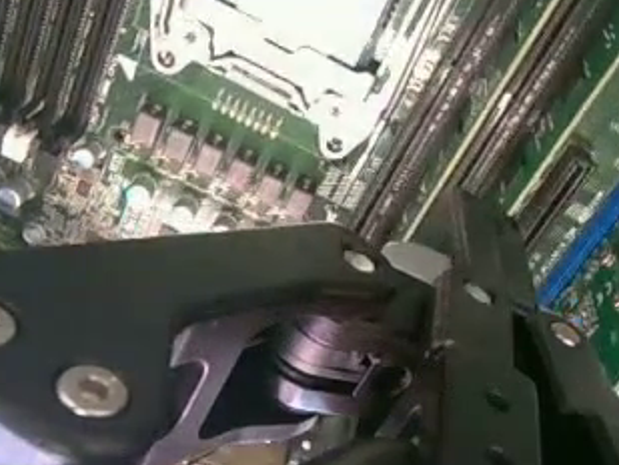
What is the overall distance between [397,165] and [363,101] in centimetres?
2.4

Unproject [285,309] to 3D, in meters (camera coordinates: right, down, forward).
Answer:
(-0.003, 0.010, 0.107)

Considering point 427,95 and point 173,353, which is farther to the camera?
point 427,95

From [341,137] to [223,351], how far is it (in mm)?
153

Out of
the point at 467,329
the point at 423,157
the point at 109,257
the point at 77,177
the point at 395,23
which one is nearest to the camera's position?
the point at 109,257

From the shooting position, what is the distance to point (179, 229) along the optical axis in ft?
0.905

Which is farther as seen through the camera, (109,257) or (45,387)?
(109,257)

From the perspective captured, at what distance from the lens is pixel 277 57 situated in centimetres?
23.6

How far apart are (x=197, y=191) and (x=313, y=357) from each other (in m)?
0.161

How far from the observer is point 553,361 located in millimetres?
119

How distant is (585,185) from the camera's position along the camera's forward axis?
244 millimetres

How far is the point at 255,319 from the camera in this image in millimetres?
104

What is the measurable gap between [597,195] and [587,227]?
0.036 ft

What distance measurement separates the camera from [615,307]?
0.688 ft

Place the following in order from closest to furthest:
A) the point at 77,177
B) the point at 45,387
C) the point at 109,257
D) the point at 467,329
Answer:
1. the point at 45,387
2. the point at 109,257
3. the point at 467,329
4. the point at 77,177

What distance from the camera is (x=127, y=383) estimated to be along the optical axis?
0.079 meters

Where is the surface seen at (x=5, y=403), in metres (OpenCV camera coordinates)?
(-0.026, 0.015, 0.072)

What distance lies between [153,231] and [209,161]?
39mm

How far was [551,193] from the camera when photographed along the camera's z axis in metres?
0.246

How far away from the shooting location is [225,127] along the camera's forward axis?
256 millimetres

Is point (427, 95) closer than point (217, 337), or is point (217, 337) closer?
point (217, 337)

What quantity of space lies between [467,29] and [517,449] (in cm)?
16.3

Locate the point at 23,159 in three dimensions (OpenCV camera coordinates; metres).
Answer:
(-0.086, -0.022, 0.255)
